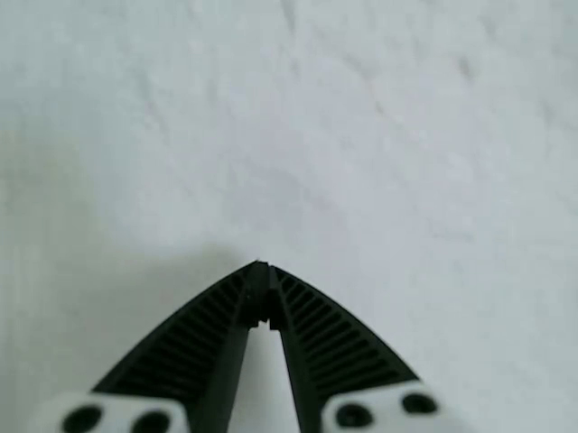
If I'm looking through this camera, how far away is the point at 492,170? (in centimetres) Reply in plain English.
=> Maybe 13.8 centimetres.
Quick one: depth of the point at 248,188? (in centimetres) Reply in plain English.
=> The depth is 14.5 centimetres.
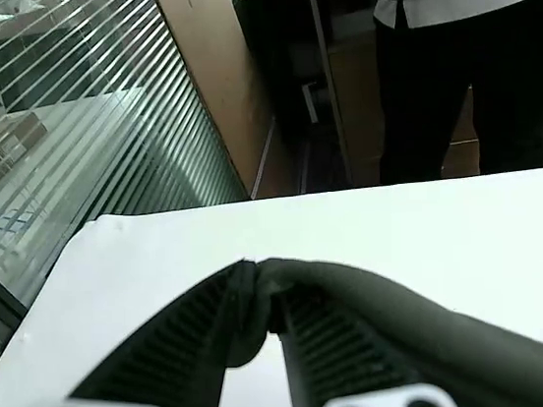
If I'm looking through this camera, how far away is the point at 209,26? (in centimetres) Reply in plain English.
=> Maybe 137.0 centimetres.
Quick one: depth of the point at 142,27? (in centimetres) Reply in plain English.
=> The depth is 105.9 centimetres.
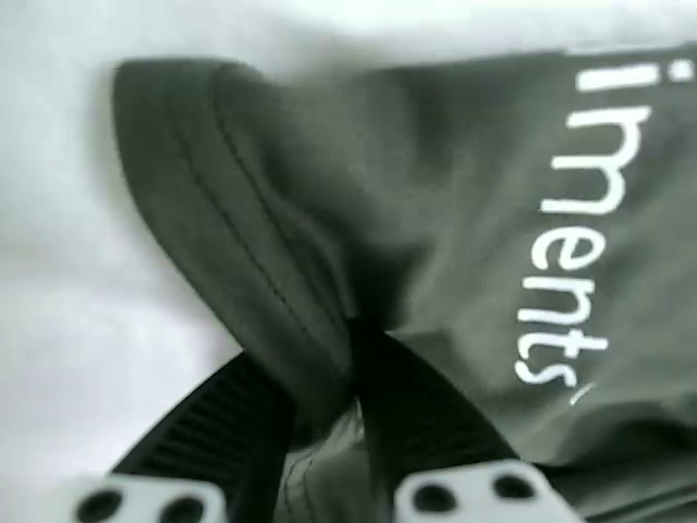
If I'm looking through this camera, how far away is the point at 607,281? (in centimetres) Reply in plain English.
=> Maybe 11.7 centimetres.
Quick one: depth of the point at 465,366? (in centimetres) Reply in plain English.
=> The depth is 13.2 centimetres.
